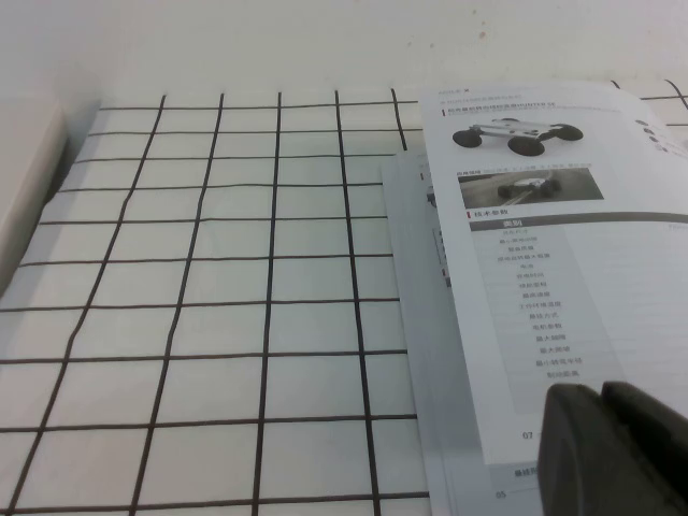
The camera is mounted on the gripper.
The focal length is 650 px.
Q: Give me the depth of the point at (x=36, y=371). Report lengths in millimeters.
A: 335 mm
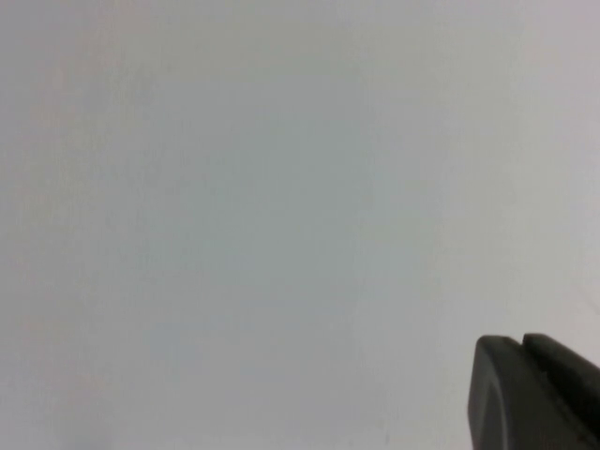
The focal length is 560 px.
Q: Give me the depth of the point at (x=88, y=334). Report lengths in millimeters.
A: 607 mm
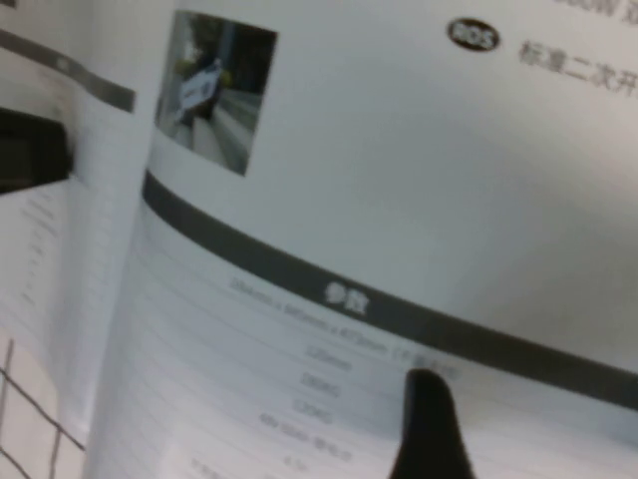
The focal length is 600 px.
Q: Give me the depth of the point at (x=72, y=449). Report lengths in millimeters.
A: 269 mm
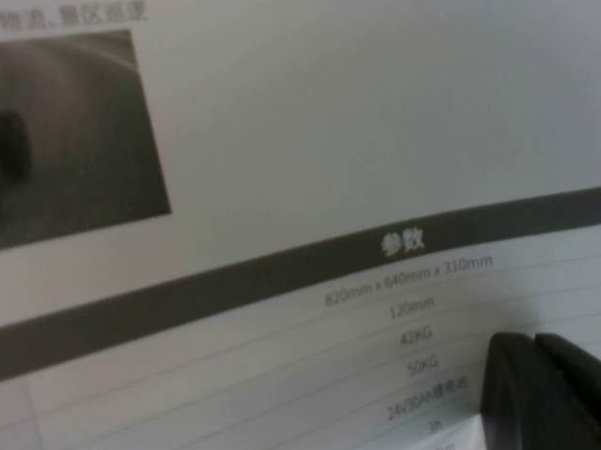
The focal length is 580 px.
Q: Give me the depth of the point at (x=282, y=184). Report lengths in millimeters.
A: 107 mm
